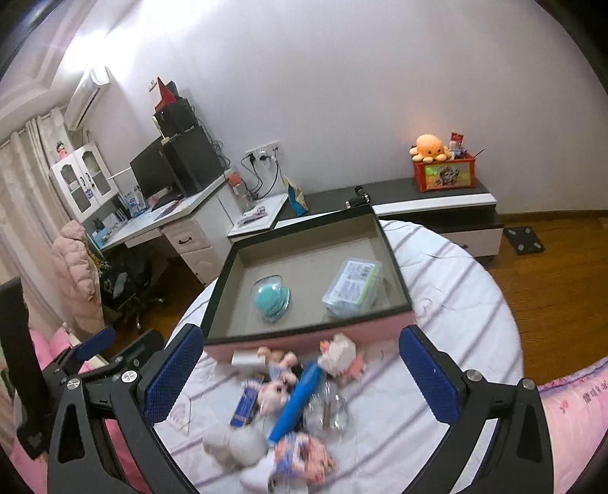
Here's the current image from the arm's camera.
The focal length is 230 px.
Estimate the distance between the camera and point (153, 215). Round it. 55 in
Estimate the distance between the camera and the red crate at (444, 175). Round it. 37 in
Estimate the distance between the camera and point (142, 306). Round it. 69 in
